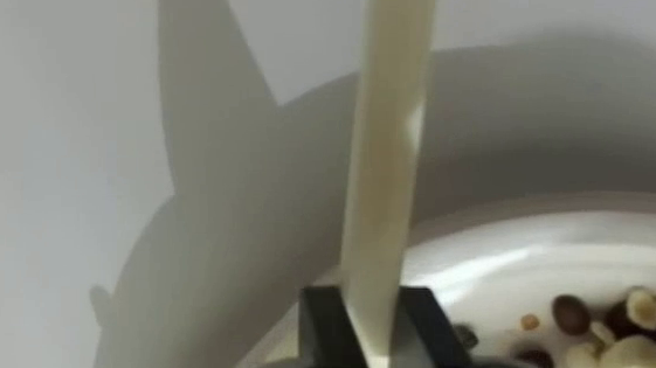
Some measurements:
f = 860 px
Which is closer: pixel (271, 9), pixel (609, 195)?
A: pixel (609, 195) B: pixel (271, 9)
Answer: A
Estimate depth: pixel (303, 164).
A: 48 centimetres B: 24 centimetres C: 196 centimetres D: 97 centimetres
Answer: B
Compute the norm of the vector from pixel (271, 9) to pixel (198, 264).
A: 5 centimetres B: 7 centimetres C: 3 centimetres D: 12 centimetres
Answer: B
